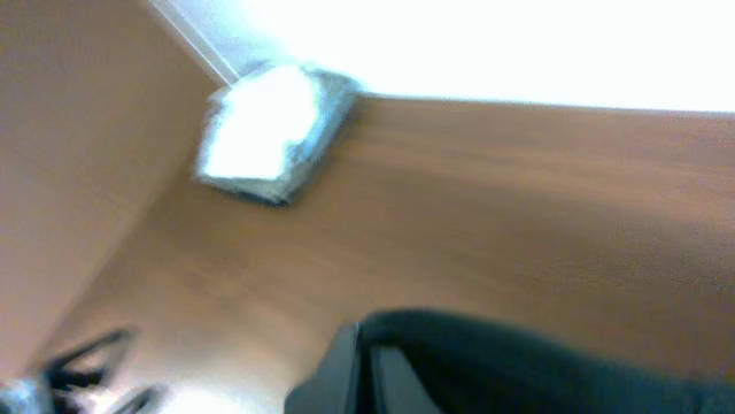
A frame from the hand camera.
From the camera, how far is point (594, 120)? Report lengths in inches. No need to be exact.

Around 19 in.

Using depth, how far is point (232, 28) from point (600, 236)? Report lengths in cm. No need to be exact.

My estimate is 75 cm.

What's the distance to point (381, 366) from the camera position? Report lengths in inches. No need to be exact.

Approximately 3 in.

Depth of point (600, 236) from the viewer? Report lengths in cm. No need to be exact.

Roughly 40 cm.

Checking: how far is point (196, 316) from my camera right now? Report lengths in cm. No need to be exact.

Close to 61 cm.

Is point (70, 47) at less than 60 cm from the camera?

no

